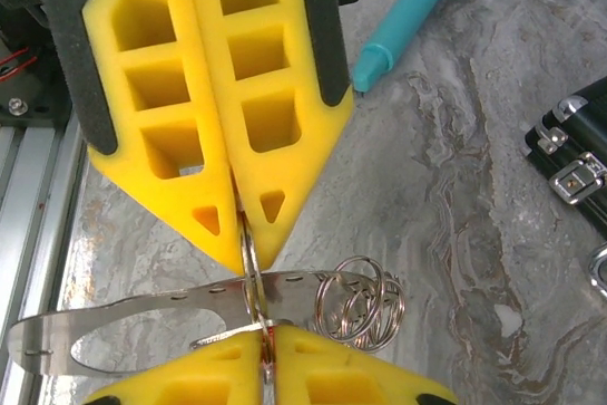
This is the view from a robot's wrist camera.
Q: Along the approach vector, what's the offset from the TCP to the black case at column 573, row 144? A rough figure will do. Use a full sentence.
A: The remaining forward travel before the fingers are even with the black case is 22 cm.
Q: How much do the fingers need to go left or right to get in line with the black case? A rough figure will do. Use a full sentence.
A: To be in line with the black case, the fingertips should slide 22 cm right.
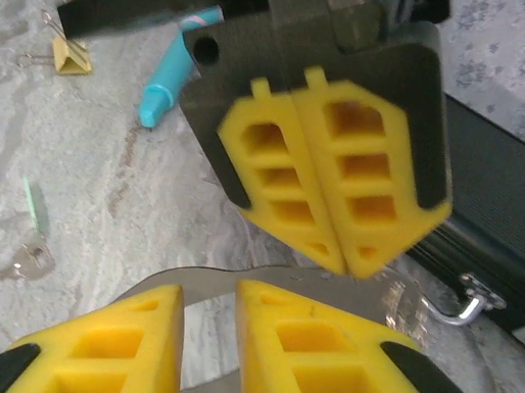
Q: Along the approach vector, what's the offset from the TCP to the black case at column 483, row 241? A rough figure will do. Use a full sentence.
A: The remaining forward travel before the fingers are even with the black case is 18 cm.
Q: How much do the fingers need to go left or right to get in line with the black case? A rough figure will do. Use a full sentence.
A: To be in line with the black case, the fingertips should slide 21 cm right.
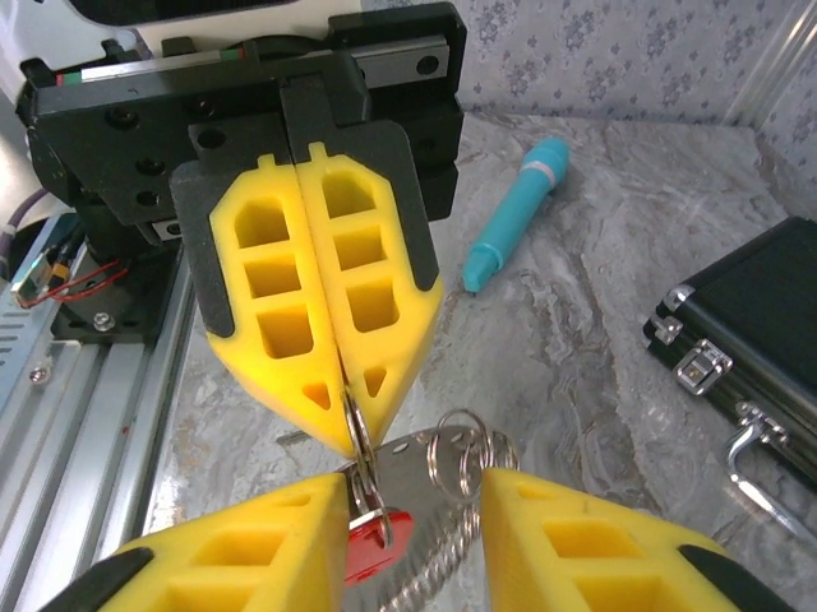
Q: Along the approach vector, what's the offset from the TCP to the black case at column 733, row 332? A rough figure will do. Use a full sentence.
A: The remaining forward travel before the fingers are even with the black case is 22 cm.
Q: How much do the fingers need to go left or right to get in line with the black case? A rough figure will do. Use a full sentence.
A: To be in line with the black case, the fingertips should slide 22 cm right.
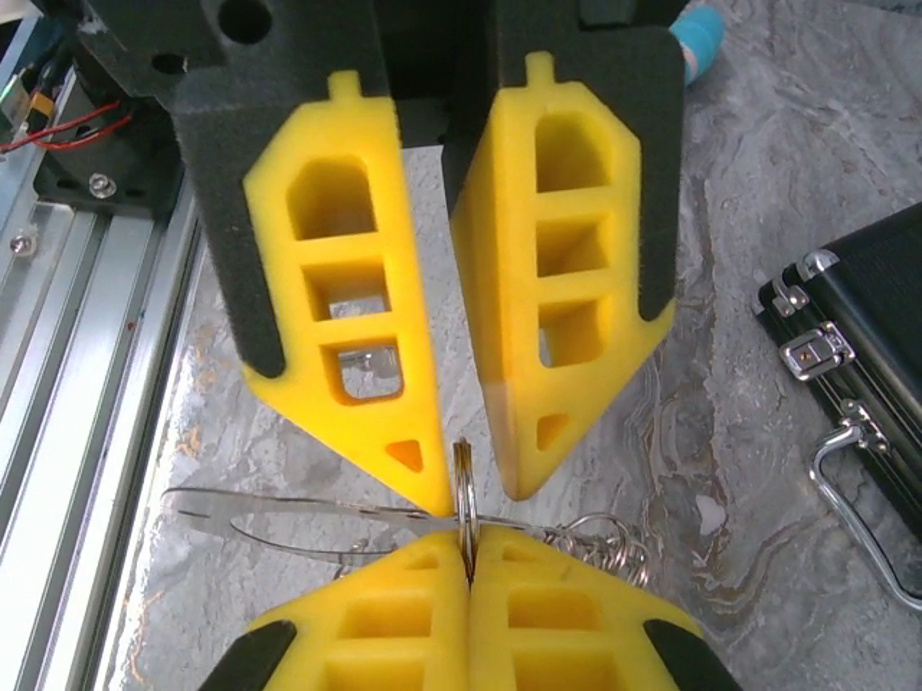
Q: Along the approach vector, what's the offset from the TCP to the black case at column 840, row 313? A rough figure will do. Use a full sentence.
A: The remaining forward travel before the fingers are even with the black case is 22 cm.
Q: How much do the fingers need to go left or right to get in line with the black case? A rough figure will do. Use a full sentence.
A: To be in line with the black case, the fingertips should slide 21 cm right.
